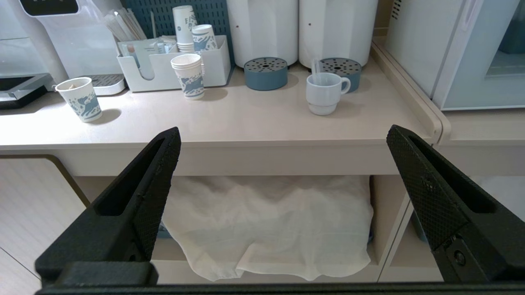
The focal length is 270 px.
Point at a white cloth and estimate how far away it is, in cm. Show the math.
Pixel: (267, 221)
Edge pixels: (167, 228), (369, 228)
Size in the image = 369 - 167 = 202 px
True size: about 64.3 cm
Distance = focal length * true size / size in the image = 270 * 64.3 / 202 = 85.9 cm
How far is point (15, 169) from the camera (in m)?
0.630
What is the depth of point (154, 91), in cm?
75.9
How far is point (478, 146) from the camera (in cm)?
51.8
